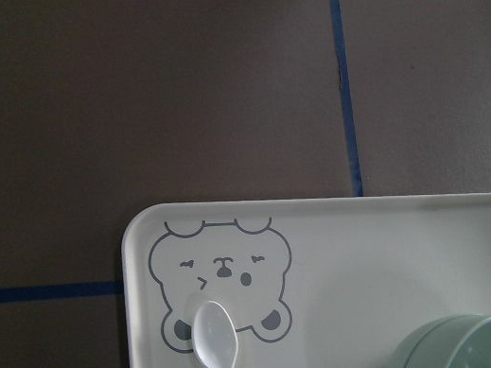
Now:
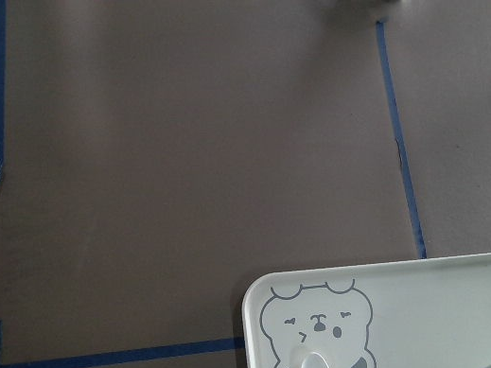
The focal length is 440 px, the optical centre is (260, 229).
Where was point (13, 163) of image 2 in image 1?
out of view
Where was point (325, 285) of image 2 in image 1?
[234, 222]
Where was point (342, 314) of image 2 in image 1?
[254, 258]
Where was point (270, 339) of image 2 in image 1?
[160, 284]
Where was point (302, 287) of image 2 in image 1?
[204, 223]
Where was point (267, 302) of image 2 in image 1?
[158, 239]
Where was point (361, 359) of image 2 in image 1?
[274, 311]
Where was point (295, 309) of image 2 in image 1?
[194, 250]
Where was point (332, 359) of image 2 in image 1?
[238, 310]
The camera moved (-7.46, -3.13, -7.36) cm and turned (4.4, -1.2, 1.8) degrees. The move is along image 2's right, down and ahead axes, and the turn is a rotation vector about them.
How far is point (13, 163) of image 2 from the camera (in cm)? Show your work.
Same point in image 1: out of view, so can't triangulate
Estimated depth ≈ 38.3 cm
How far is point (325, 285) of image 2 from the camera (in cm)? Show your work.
Same point in image 1: (234, 222)
Lens distortion: small
Without the rotation = (234, 222) rotated by (-4.4, 1.2, -1.8) degrees = (244, 256)
Disparity in x = 244 − 325 = -81 px
Pixels from centre = 244 − 260 = -16 px
Depth = (focal length × move right − pixels from centre × move ahead) / disparity = (440 × (-7.46) − (-16) × (-7.36)) / (-81) = (-3282.4 − 117.76) / (-81) = -3400.16 / (-81) = 42.0 cm
